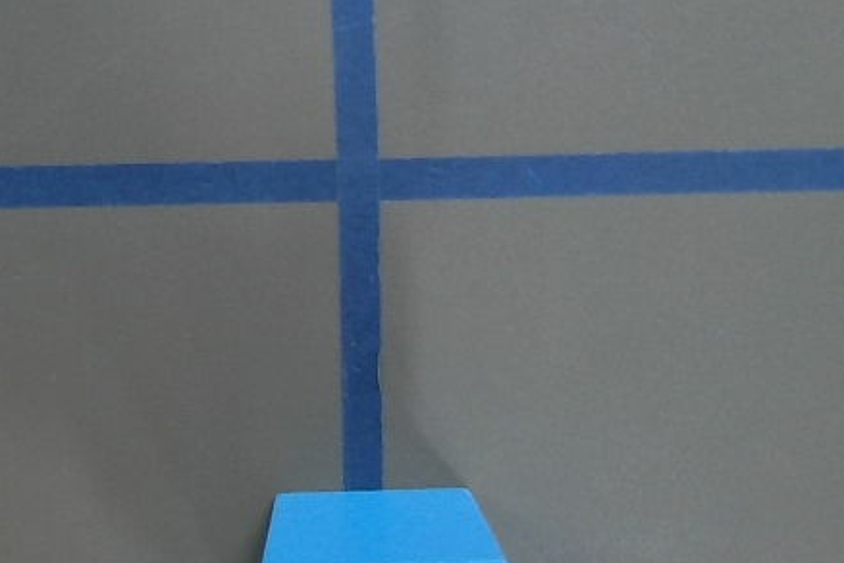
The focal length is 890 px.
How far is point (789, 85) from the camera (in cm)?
21.6
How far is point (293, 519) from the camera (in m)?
0.206
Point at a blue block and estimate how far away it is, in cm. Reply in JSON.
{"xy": [382, 546], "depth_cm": 18.6}
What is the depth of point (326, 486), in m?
0.225
